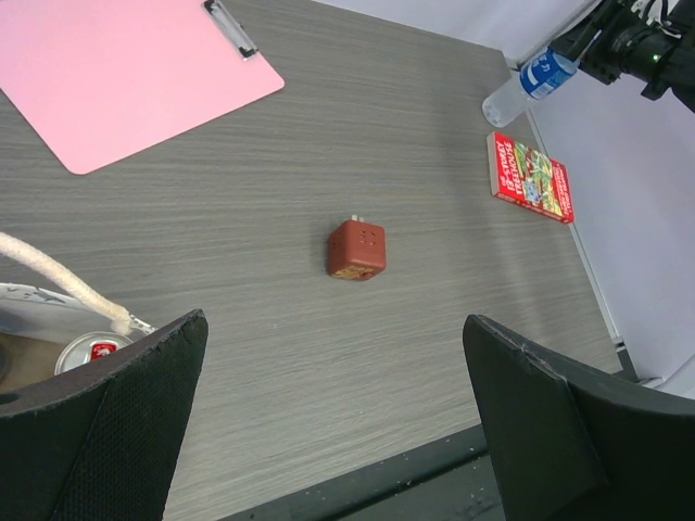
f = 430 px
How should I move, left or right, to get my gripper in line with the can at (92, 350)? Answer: left
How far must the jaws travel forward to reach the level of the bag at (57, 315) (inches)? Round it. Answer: 4 in
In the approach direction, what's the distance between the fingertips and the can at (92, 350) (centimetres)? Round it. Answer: 6 cm
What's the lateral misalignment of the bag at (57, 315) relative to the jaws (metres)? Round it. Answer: left: 0.21 m
